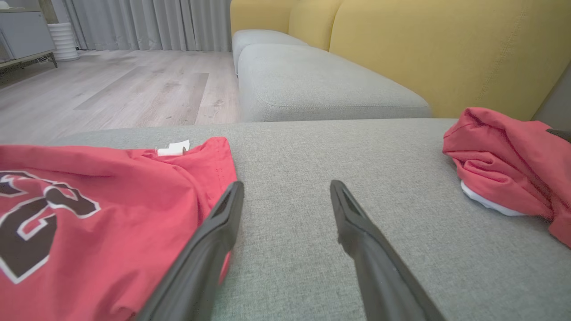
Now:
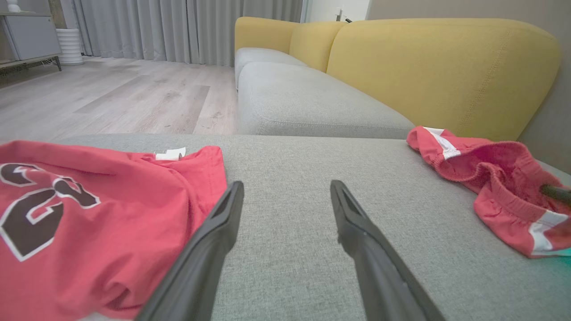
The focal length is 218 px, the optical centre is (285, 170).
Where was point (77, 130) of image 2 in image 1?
[78, 127]
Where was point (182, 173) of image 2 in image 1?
[188, 169]
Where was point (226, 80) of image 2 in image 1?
[225, 65]
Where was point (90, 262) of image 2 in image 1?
[92, 280]
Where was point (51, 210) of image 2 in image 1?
[44, 223]
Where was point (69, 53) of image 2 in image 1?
[64, 49]
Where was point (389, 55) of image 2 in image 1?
[397, 27]
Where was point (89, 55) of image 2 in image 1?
[84, 50]
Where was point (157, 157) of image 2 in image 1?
[159, 152]
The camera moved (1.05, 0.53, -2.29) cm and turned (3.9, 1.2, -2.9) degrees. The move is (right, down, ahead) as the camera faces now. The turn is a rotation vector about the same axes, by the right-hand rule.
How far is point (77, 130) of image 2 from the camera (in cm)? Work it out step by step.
Match in image 1: (78, 127)
Lens distortion: too large to triangulate
Depth ≈ 107.6 cm
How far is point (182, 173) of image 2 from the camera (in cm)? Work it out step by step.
Match in image 1: (188, 169)
Lens distortion: small
Without the rotation = (188, 169) rotated by (-3.9, -1.2, 2.9) degrees = (182, 179)
Parallax in y = 179 - 173 = 6 px, too small to triangulate
Depth ≈ 24.3 cm
